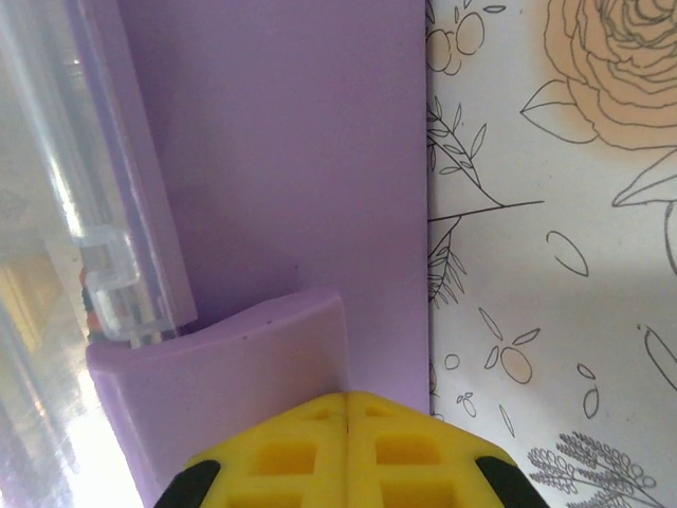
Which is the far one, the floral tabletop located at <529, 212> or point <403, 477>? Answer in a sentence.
When the floral tabletop located at <529, 212> and point <403, 477> are compared by camera distance, the farther is the floral tabletop located at <529, 212>.
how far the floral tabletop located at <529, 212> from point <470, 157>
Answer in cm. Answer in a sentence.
The segment joining the floral tabletop located at <529, 212> and point <470, 157> has a length of 2.0 cm.
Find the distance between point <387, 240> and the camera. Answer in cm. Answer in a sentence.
The estimated depth of point <387, 240> from the camera is 10.5 cm.
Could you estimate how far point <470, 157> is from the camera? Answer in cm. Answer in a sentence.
From the lens, point <470, 157> is about 9.5 cm away.
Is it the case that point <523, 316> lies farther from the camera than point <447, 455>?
yes
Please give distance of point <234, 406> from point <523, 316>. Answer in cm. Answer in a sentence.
The segment joining point <234, 406> and point <523, 316> has a length of 6.5 cm.
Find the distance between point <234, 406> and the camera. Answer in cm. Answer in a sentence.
From the lens, point <234, 406> is about 7.7 cm away.
